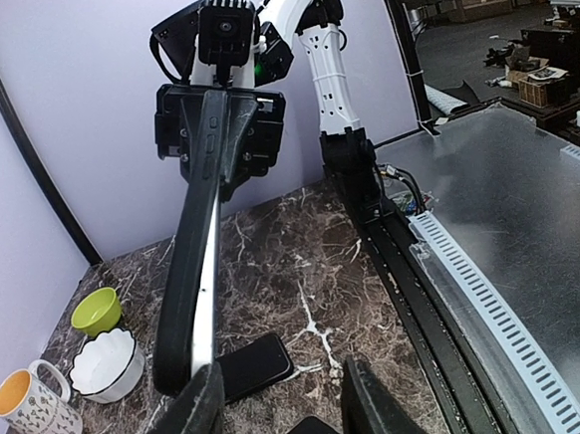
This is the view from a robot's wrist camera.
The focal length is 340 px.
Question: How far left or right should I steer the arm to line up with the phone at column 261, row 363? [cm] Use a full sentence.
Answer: To line the gripper up with the phone at column 261, row 363, it needs to move 2.1 cm to the left.

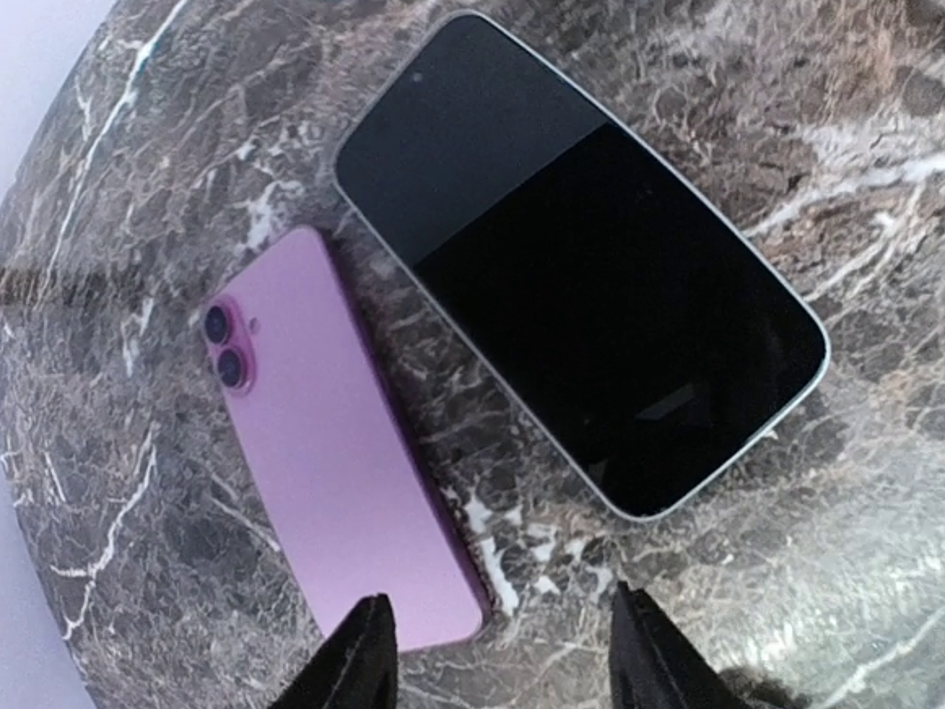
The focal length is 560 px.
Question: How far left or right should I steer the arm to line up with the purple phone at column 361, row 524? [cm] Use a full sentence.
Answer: To line the gripper up with the purple phone at column 361, row 524, it needs to move 4.4 cm to the left.

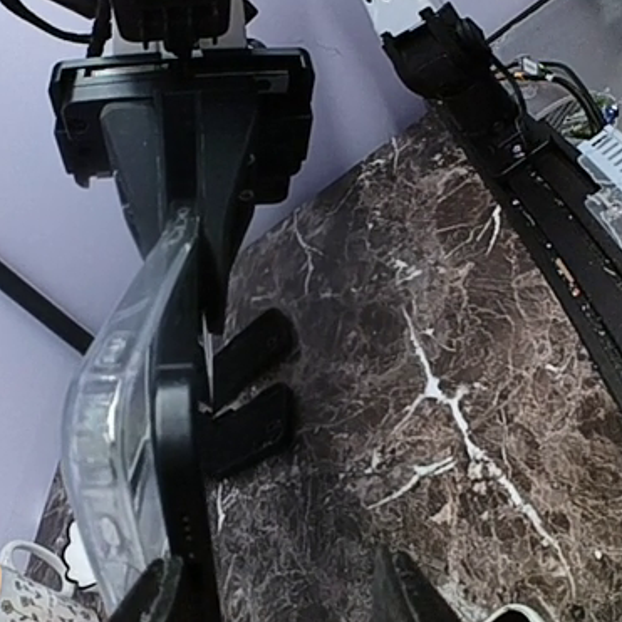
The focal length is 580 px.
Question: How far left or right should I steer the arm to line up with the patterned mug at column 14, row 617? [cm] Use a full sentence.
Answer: To line the gripper up with the patterned mug at column 14, row 617, it needs to move 22.0 cm to the left.

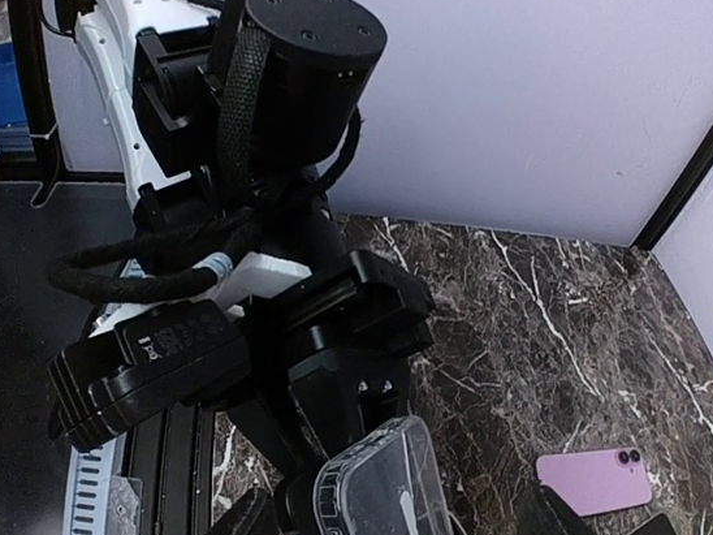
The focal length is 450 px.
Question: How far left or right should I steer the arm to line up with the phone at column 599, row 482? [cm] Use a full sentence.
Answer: To line the gripper up with the phone at column 599, row 482, it needs to move 20.7 cm to the right.

